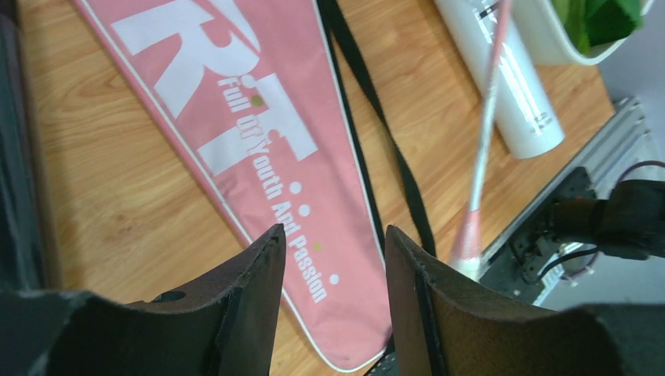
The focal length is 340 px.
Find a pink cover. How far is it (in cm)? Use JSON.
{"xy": [225, 63], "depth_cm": 29.5}
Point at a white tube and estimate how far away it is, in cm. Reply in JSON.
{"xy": [527, 121], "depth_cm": 41.0}
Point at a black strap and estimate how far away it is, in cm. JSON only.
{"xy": [336, 27], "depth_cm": 35.4}
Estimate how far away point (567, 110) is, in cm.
52.7
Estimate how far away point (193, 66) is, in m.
0.284
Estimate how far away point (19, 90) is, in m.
0.209
